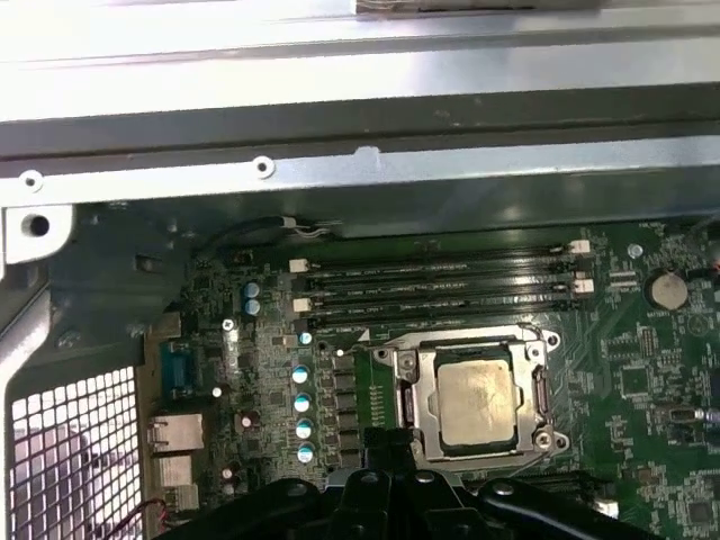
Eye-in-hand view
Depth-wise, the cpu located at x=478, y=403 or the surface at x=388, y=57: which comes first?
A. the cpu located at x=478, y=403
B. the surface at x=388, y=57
A
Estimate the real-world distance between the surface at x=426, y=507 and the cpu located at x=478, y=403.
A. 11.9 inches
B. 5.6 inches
B
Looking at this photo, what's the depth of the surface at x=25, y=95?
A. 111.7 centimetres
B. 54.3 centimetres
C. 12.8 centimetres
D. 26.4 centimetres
D
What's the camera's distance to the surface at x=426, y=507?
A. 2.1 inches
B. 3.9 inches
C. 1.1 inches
B
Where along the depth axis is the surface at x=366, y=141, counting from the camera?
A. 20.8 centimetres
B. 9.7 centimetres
B
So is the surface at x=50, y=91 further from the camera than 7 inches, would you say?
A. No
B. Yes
B
